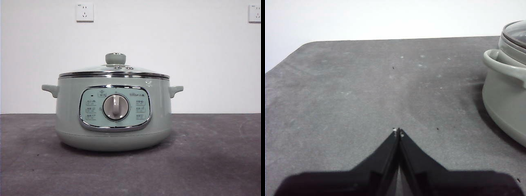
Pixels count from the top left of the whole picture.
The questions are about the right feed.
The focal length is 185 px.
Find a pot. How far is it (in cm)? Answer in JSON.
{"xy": [505, 94], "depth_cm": 25.6}
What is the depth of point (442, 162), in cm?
25.7
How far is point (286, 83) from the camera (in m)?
0.459
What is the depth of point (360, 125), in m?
0.323
